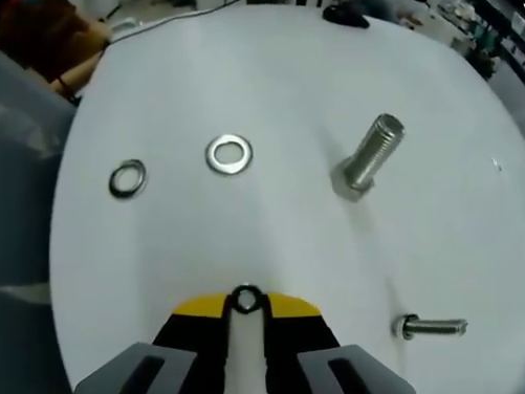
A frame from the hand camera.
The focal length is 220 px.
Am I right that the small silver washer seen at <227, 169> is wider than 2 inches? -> No
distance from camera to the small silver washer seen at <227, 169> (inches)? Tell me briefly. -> Approximately 6 inches.
